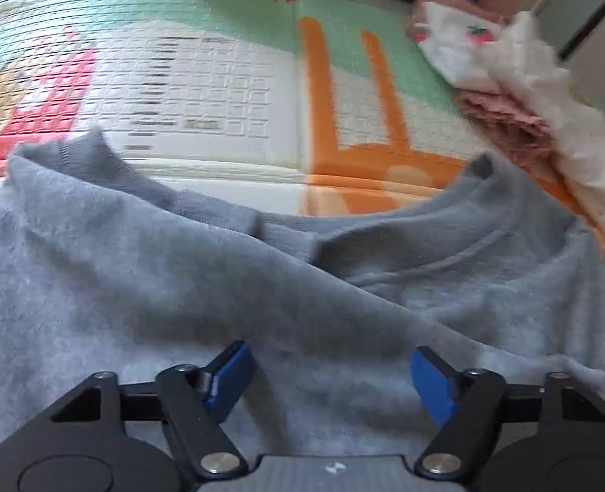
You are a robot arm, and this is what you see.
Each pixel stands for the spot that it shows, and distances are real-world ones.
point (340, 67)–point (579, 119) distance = 27.1 cm.
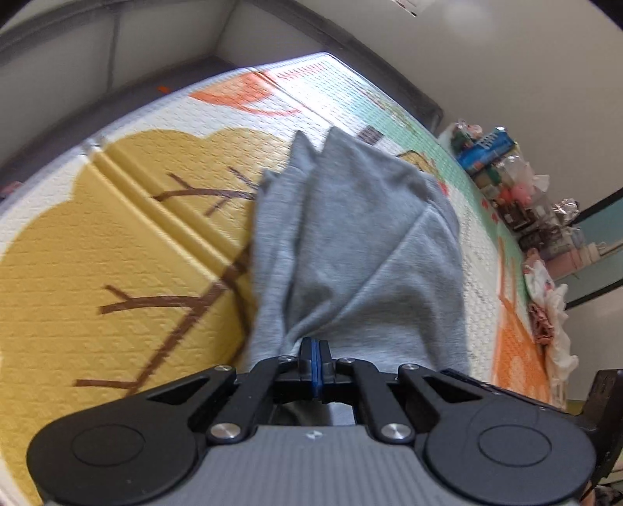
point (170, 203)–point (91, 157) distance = 10.6 cm.
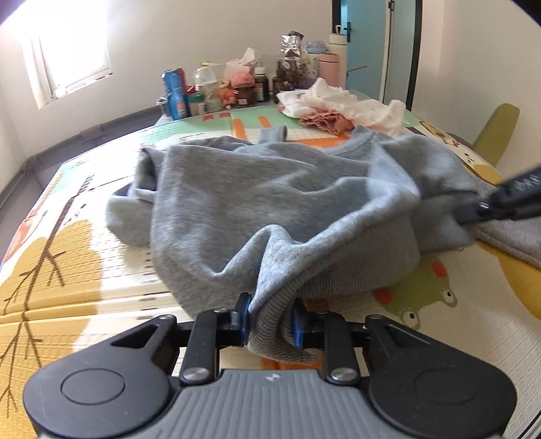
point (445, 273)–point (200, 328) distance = 26.9 cm.
